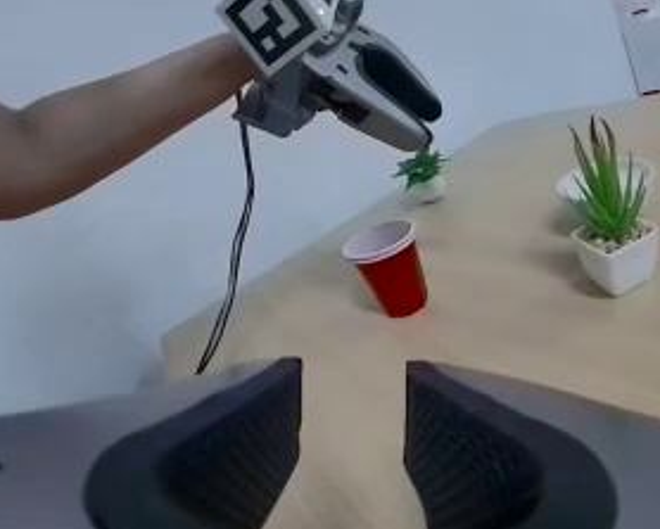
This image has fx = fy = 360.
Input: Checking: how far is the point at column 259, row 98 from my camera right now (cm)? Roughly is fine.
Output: about 28 cm
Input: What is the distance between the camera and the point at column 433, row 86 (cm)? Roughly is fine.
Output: about 85 cm
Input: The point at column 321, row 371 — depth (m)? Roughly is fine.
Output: about 0.34 m
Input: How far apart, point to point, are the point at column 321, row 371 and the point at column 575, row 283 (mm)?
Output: about 242 mm
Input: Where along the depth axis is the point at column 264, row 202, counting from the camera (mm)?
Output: about 681 mm
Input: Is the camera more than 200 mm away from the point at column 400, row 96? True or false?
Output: true
